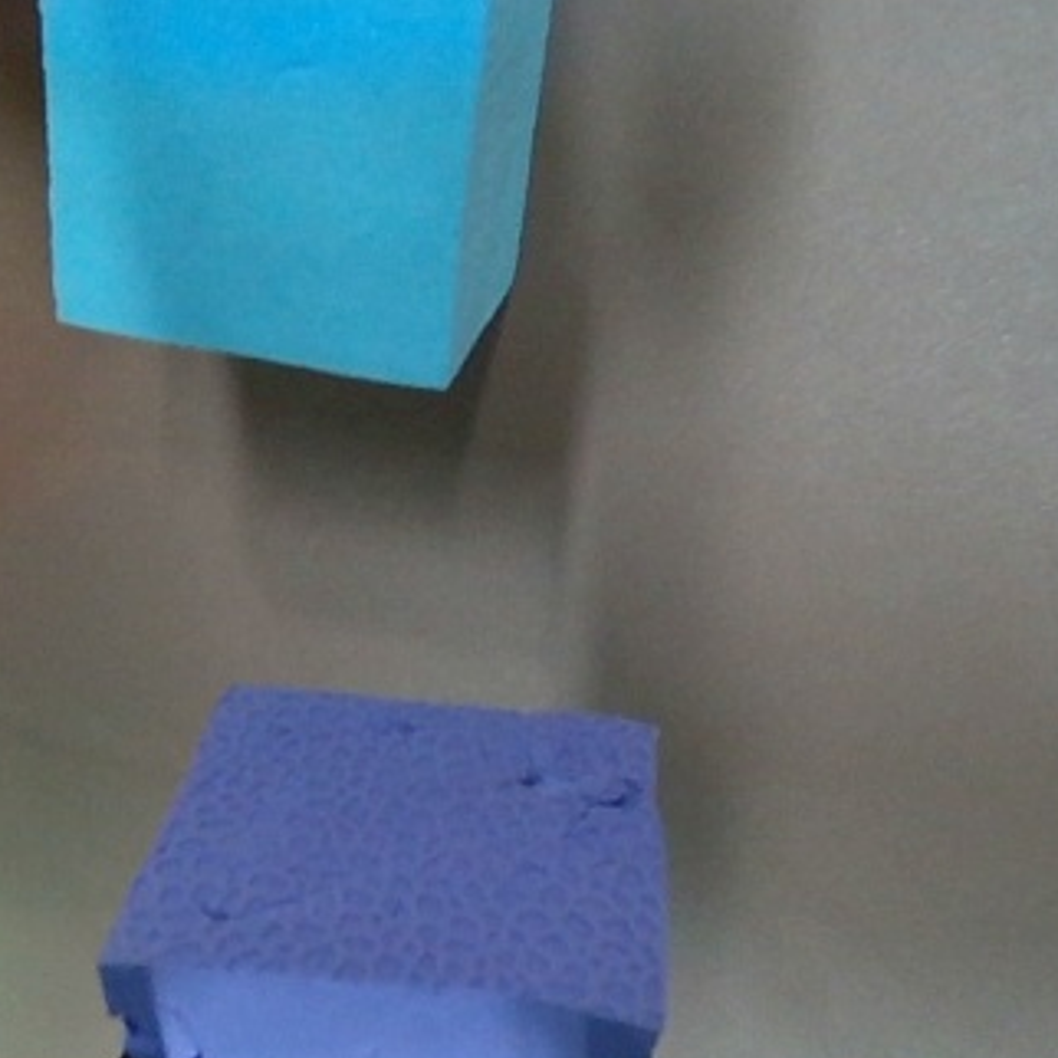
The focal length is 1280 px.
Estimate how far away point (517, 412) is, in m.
0.244
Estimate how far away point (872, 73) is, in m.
0.203
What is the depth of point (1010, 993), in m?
0.292
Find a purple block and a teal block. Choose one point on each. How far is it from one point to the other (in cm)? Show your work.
Purple block: pixel (386, 954), depth ≈ 13.4 cm
Teal block: pixel (290, 83), depth ≈ 16.7 cm
Offset in the image plane ≈ 10.7 cm
Depth offset = 16.7 - 13.4 = 3.3 cm
Straight-line distance = √(offset in the image plane² + depth offset²) = √(10.7² + 3.3²) = 11.2 cm
